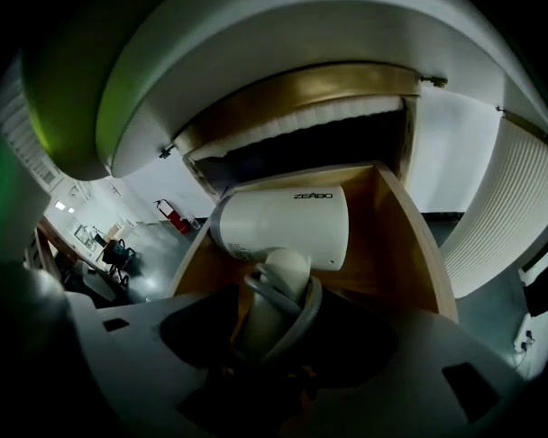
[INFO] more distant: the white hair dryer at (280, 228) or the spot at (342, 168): spot at (342, 168)
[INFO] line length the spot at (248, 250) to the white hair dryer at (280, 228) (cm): 3.2
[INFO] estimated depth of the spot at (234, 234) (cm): 9.7
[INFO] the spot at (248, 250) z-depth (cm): 9.8
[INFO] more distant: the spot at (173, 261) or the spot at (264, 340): spot at (173, 261)
